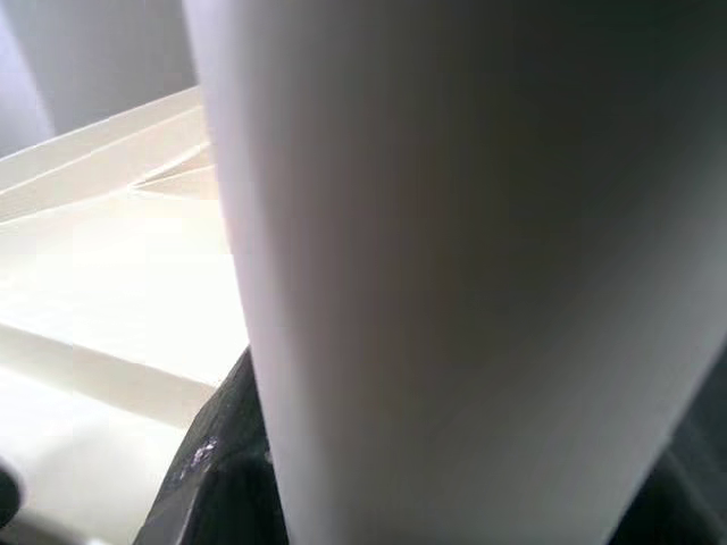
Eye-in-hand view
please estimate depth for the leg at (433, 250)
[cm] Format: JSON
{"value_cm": 4.4}
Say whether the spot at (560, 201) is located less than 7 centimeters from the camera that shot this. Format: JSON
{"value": true}
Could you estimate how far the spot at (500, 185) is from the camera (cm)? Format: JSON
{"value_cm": 4.1}
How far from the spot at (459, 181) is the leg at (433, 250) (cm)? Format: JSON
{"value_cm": 0.7}
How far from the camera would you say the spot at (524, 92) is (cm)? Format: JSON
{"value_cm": 3.8}
